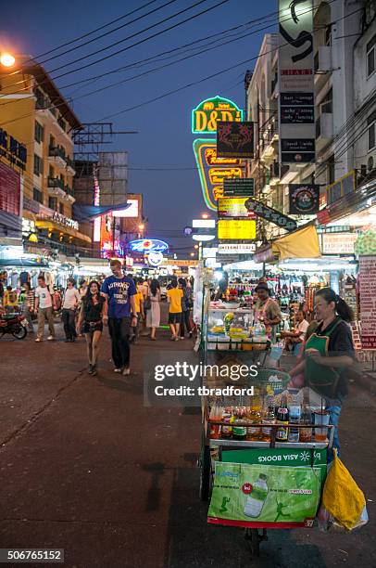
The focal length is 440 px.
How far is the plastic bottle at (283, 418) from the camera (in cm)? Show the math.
Edges: (282, 396), (282, 441)
Actual span ≈ 31.7 cm
Span in pixels = 441 − 396 = 45 px
Depth = focal length × actual span ÷ span in pixels = 440 × 31.7 ÷ 45 = 310.0 cm
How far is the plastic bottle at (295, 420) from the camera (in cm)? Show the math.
Edges: (294, 404), (294, 441)
Actual span ≈ 26.7 cm
Span in pixels = 441 − 404 = 37 px
Depth = focal length × actual span ÷ span in pixels = 440 × 26.7 ÷ 37 = 317.5 cm
